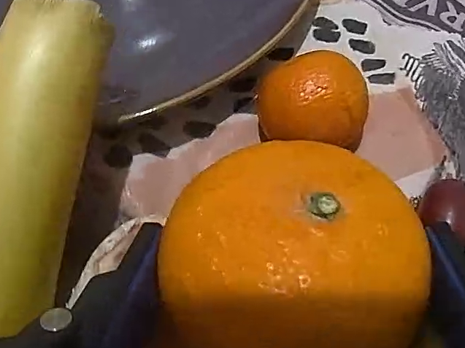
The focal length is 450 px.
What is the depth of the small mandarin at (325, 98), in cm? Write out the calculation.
Physical size ≈ 3.6 cm
Edge pixels: (257, 90), (369, 104)
Size in the image = √((369 - 257)² + (104 - 90)²) = 113 px
Distance from the camera = focal length × physical size / size in the image = 450 × 3.6 / 113 = 14.3 cm
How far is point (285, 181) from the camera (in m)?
0.096
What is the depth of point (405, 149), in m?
0.156
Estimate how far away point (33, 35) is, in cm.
10.1
